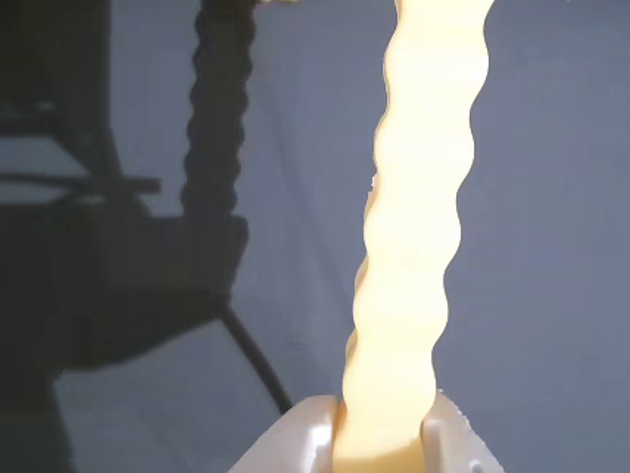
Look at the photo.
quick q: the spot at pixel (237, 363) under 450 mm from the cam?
yes

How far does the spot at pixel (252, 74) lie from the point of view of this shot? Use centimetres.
21.3

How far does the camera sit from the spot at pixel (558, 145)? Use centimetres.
20.6

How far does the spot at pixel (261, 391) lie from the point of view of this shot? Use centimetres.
23.2

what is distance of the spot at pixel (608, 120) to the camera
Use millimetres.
202

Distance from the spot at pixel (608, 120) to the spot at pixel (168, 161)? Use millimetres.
121

